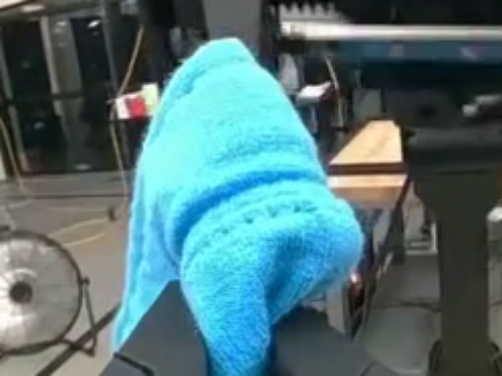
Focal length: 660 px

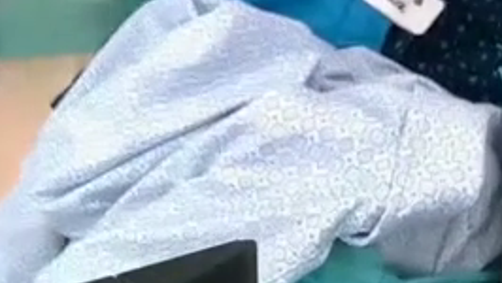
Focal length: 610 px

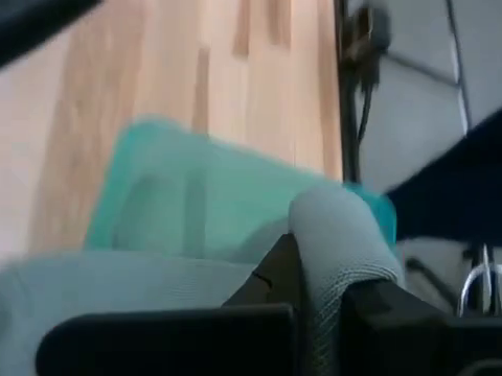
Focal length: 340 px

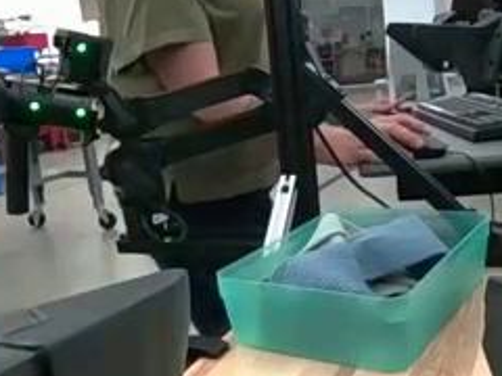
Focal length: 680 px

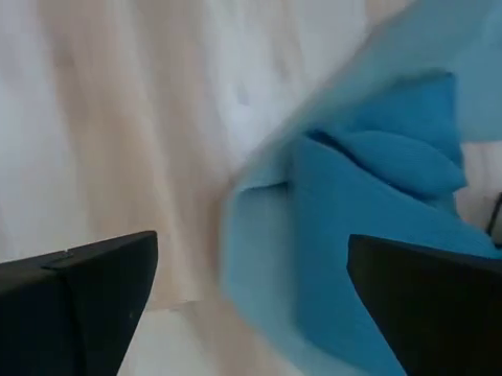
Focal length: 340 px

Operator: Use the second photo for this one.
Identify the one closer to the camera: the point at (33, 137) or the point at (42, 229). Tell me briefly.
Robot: That would be the point at (42, 229).
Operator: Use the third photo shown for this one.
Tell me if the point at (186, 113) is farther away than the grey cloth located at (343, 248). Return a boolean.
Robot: true
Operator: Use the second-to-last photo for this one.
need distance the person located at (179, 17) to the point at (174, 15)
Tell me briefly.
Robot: ~0.7 cm
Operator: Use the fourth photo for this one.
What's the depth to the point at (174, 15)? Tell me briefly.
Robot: Roughly 96.2 cm.
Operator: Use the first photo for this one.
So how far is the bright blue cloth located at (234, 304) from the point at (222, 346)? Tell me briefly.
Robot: That's roughly 0.6 cm.
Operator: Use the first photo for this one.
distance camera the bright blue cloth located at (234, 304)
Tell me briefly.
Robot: Maybe 8.4 cm.
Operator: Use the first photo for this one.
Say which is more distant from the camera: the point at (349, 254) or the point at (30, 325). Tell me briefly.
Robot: The point at (30, 325).
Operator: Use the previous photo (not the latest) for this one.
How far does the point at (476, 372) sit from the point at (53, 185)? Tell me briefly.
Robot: It comes to 522.0 cm.
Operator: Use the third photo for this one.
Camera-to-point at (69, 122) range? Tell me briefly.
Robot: It's about 24.5 cm away.
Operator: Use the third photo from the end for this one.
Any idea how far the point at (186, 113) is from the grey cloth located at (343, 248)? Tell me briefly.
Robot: Best guess: 22.5 cm.
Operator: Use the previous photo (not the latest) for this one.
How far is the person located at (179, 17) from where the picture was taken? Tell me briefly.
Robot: Looks like 96.4 cm.
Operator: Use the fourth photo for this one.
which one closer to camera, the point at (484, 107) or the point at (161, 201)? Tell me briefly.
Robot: the point at (161, 201)
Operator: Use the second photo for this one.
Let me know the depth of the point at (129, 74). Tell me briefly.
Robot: I'd say 35.4 cm.
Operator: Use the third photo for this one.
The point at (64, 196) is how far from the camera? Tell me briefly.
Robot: That's 23.1 cm.
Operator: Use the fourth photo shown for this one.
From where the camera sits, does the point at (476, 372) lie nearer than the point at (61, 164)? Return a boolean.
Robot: true
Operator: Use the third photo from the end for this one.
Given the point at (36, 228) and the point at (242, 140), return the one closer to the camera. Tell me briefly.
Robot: That would be the point at (36, 228).
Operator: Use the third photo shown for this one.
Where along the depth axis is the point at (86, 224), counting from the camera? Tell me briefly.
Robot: About 23.1 cm from the camera.
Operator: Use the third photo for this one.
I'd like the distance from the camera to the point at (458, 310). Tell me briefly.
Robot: Roughly 134.2 cm from the viewpoint.
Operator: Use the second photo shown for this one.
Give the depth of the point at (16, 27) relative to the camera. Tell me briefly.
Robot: The point at (16, 27) sits about 52.8 cm away.
